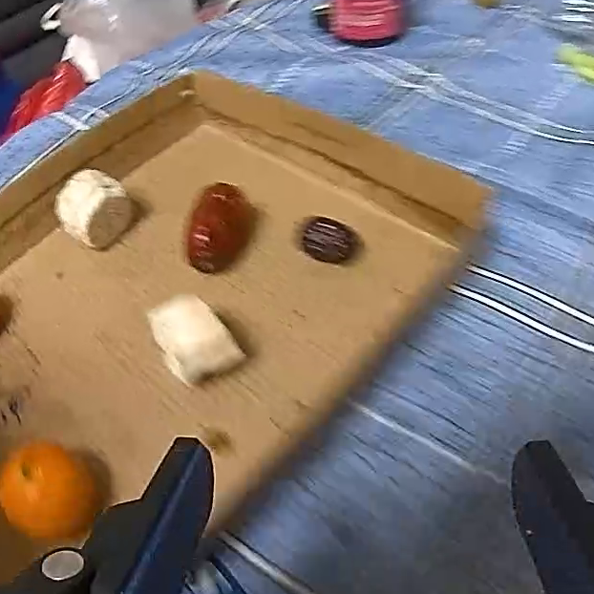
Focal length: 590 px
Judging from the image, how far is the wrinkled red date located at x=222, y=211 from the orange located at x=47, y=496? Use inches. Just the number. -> 5.7
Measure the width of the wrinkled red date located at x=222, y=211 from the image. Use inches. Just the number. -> 1.1
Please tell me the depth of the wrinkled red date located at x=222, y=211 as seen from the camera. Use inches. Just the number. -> 10.1
